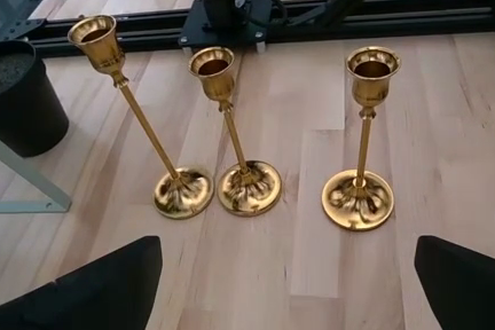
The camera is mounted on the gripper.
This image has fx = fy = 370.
Ignoring sideways offset, the candle stick holder near (182,191) is ahead of the fingertips along the approach axis by 26 cm.
Laterally, the candle stick holder near (182,191) lies away from the gripper tips by 9 cm left.
